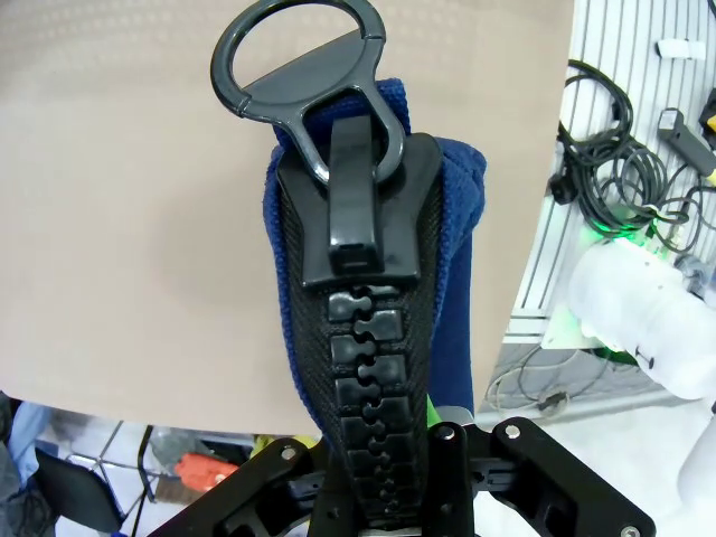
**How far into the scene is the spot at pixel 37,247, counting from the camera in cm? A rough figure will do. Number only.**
29

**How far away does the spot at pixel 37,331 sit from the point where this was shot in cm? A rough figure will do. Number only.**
32

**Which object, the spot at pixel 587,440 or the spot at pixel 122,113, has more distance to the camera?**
spot at pixel 587,440

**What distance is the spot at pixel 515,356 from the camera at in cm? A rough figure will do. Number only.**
152

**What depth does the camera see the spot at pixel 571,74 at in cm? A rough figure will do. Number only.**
41

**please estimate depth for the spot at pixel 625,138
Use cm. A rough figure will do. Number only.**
44

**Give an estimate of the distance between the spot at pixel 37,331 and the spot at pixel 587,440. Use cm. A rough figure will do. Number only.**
200

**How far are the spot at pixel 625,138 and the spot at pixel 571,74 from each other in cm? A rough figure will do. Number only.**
12

